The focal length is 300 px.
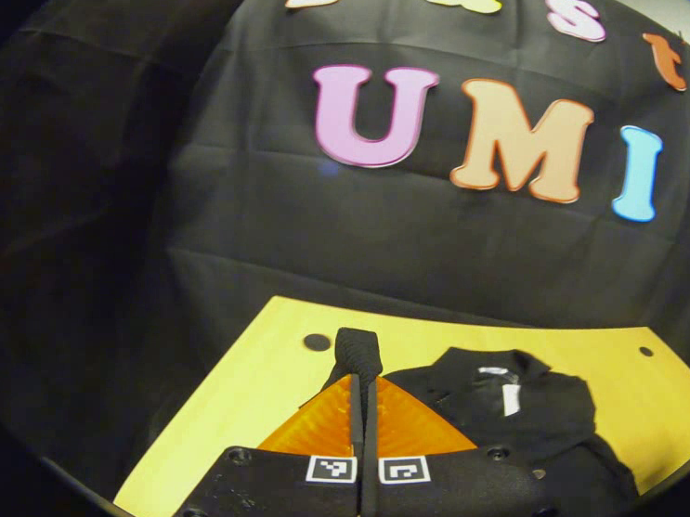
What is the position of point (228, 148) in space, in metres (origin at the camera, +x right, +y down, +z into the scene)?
(-0.323, -0.334, 0.705)

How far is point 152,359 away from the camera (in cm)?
69.3

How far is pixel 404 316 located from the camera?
2.477 feet

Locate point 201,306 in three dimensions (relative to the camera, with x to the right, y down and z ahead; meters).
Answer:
(-0.478, 0.187, 0.883)

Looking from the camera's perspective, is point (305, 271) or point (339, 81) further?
point (305, 271)

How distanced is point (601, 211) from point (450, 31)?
2.097ft

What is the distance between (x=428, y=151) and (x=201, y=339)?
98.8cm

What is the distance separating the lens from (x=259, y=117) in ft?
2.18

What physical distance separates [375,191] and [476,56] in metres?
0.46

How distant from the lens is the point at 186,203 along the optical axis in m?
0.77

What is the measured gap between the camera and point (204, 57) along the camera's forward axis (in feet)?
1.86

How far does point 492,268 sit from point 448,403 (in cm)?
42.3

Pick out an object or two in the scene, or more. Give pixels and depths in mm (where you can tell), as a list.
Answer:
- black sleeve [358,353]
- garment [517,422]: 283 mm
- tabletop [238,422]: 296 mm

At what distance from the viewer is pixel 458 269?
67.1 cm

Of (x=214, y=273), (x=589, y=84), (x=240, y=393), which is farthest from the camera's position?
(x=214, y=273)

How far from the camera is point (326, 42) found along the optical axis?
56.1 centimetres

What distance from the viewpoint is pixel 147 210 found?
651 mm

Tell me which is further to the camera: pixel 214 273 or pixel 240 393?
pixel 214 273
